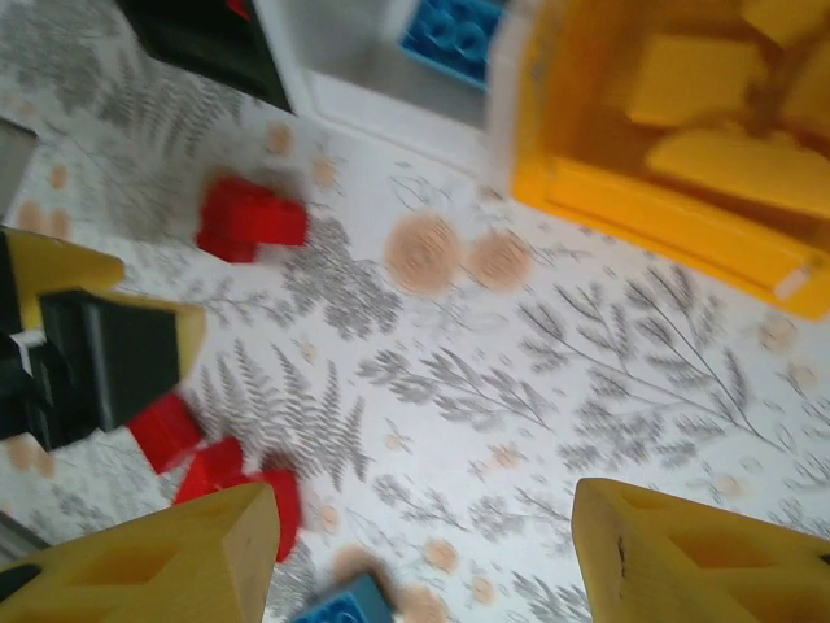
Operator: what side of the gripper is the red lego located at column 165, row 431 on, horizontally speaking, in this image?
Robot: left
Operator: Would you say the gripper sits to the left of the blue lego located at column 448, row 35? True or false?
Robot: true
Operator: relative to the red lego located at column 165, row 431, is the blue lego located at column 448, row 35 down or up in the photo
Robot: up
Operator: Does a forward move of 10 inches take the gripper's fingertips past the red lego located at column 165, row 431? True or false?
Robot: true
